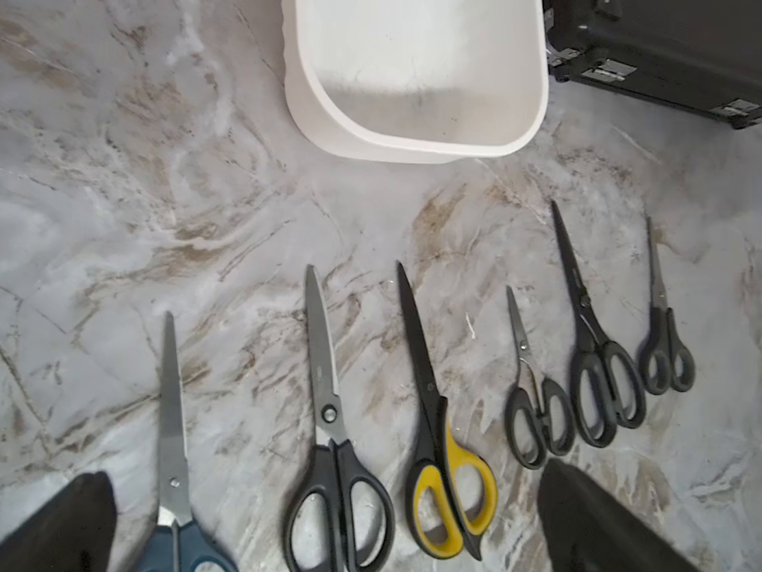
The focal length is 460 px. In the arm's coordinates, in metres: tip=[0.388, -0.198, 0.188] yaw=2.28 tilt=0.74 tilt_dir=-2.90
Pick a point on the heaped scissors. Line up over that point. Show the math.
Heaped scissors: pixel (338, 469)
Where the gripper would land: (208, 383)
Error right in the image ≈ 0.075 m
Error up in the image ≈ -0.048 m
Image right, in the arm's axes = (cos(yaw), sin(yaw)) = (cos(2.28), sin(2.28)) = (-0.651, 0.759)
Image up, in the arm's axes = (-sin(yaw), cos(yaw)) = (-0.759, -0.651)
Move = error right × image right + error up × image up = 0.075 × (-0.651, 0.759) + (-0.048) × (-0.759, -0.651) = (-0.012, 0.088) m
Goal = tip + move = (0.388, -0.198) + (-0.012, 0.088) = (0.376, -0.110) m
Length of the move = √((-0.012)² + 0.088²) = 0.089 m
Lined up before the move (within 0.02 m)? 0.089 ≥ 0.02, so no
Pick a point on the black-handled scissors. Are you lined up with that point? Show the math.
Black-handled scissors: pixel (598, 349)
Where the gripper would land: (208, 383)
Error right in the image ≈ 0.291 m
Error up in the image ≈ 0.009 m
Image right, in the arm's axes = (cos(yaw), sin(yaw)) = (cos(2.28), sin(2.28)) = (-0.651, 0.759)
Image up, in the arm's axes = (-sin(yaw), cos(yaw)) = (-0.759, -0.651)
Move = error right × image right + error up × image up = 0.291 × (-0.651, 0.759) + 0.009 × (-0.759, -0.651) = (-0.196, 0.215) m
Goal = tip + move = (0.388, -0.198) + (-0.196, 0.215) = (0.192, 0.017) m
Length of the move = √((-0.196)² + 0.215²) = 0.291 m
Lined up (within 0.02 m)? 0.291 ≥ 0.02, so no
